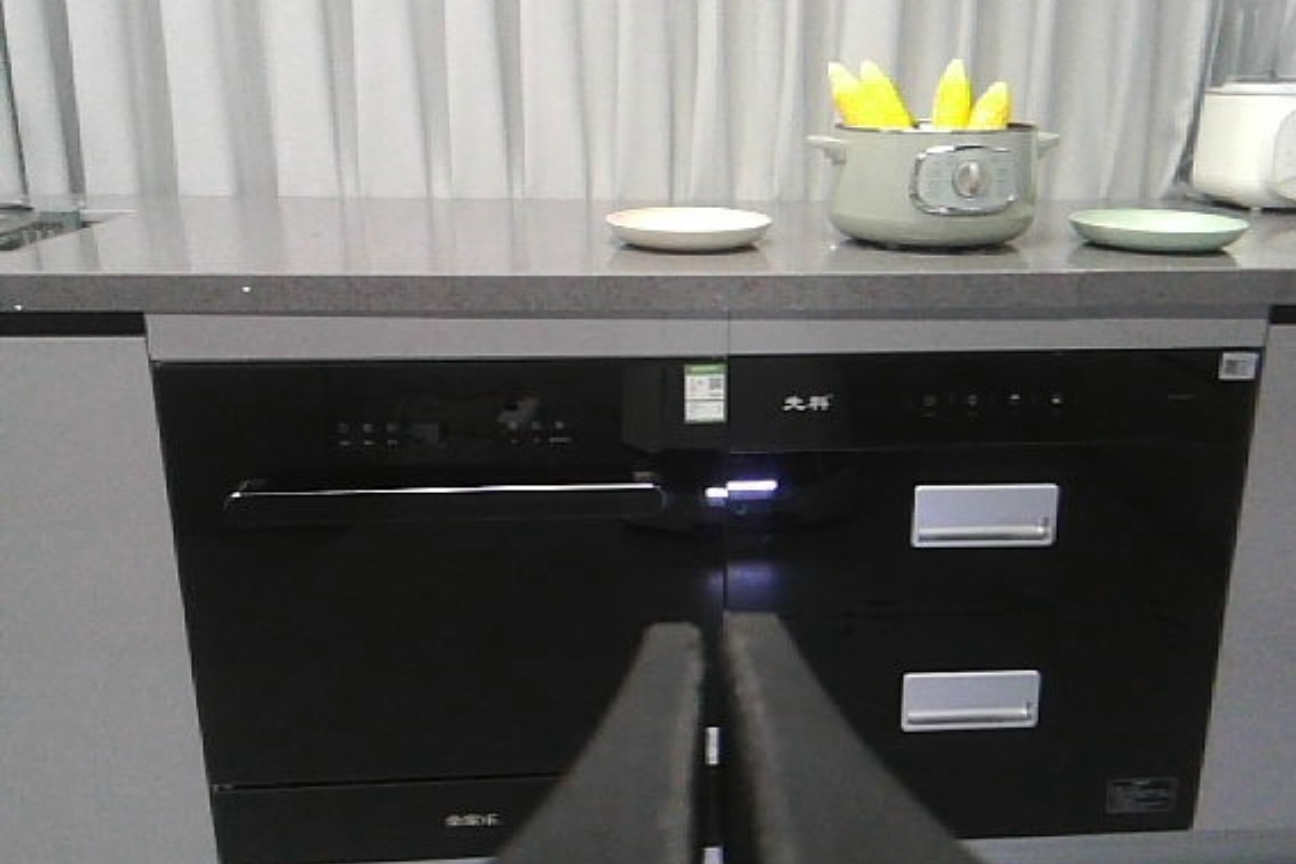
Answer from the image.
Prompt: Give me the width of the pot, please. Write numbers in words.
Response: Thirteen centimetres.

Prompt: Using depth, how far is the white plate @ (681, 235) from the pot @ (916, 185)? Write numbers in words.
Response: Twenty-six centimetres.

Prompt: So how long's the pot? Write numbers in words.
Response: Twenty-three centimetres.

